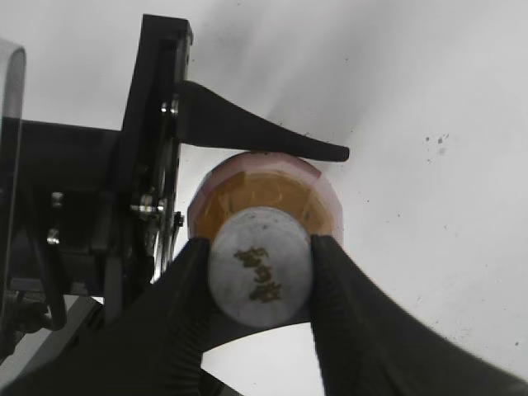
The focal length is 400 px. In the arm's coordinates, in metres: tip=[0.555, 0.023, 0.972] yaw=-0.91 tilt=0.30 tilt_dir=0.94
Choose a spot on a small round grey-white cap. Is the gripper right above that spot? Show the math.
Small round grey-white cap: pixel (261, 266)
Going straight down, the gripper lands at: (262, 268)
Error right in the image ≈ 0.001 m
Error up in the image ≈ 0.006 m
Image right, in the arm's axes = (cos(yaw), sin(yaw)) = (cos(-0.91), sin(-0.91)) = (0.614, -0.790)
Image up, in the arm's axes = (-sin(yaw), cos(yaw)) = (0.790, 0.614)
Move = error right · image right + error up · image up = 0.001 · (0.614, -0.790) + 0.006 · (0.790, 0.614) = (0.005, 0.003) m
Goal = tip + move = (0.555, 0.023) + (0.005, 0.003) = (0.560, 0.026) m
Distance to move = √(0.005² + 0.003²) = 0.006 m
Lined up (within 0.02 m)? 0.006 < 0.02, so yes
